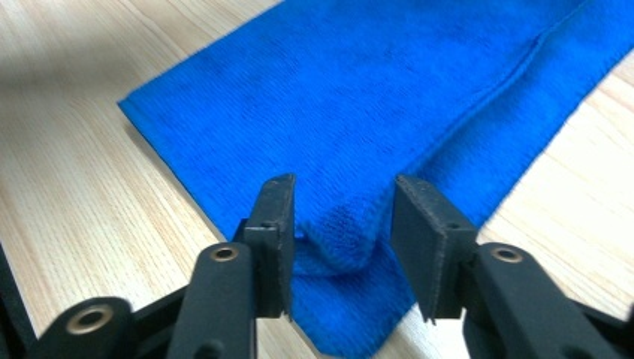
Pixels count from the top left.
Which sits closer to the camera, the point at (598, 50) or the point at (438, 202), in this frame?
the point at (438, 202)
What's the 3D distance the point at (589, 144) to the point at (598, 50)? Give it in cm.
6.2 cm
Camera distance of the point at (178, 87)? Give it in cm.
16.4 cm
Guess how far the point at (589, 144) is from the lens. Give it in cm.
14.2 cm
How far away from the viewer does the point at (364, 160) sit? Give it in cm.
13.1 cm
